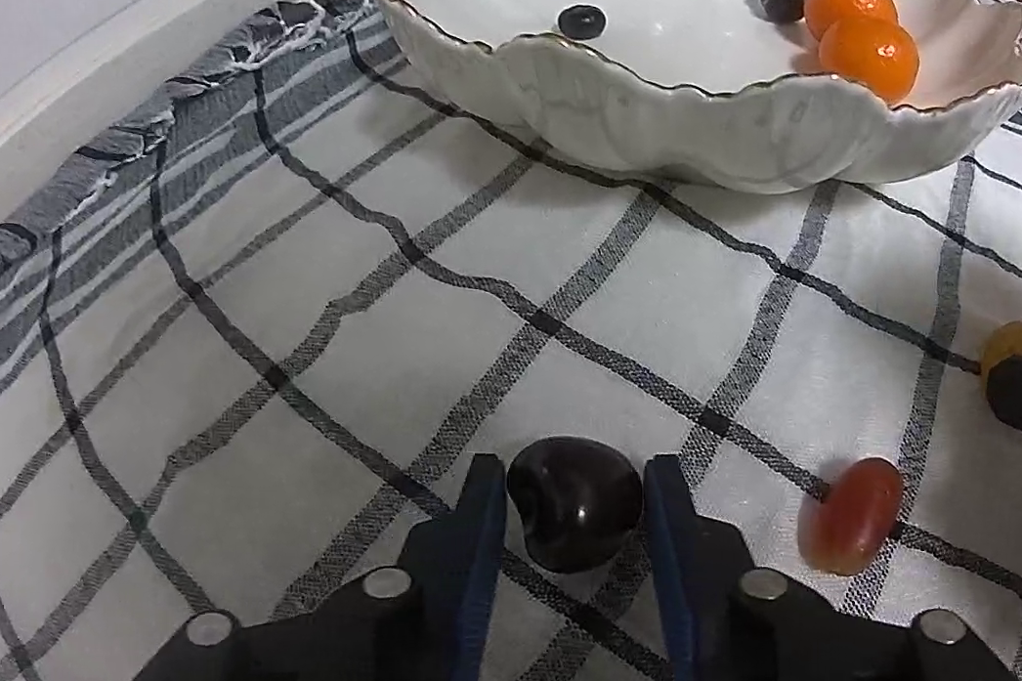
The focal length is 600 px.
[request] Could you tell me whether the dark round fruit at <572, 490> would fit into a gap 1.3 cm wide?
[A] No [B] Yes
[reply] A
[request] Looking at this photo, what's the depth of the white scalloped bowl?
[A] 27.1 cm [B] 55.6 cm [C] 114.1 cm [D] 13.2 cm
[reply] D
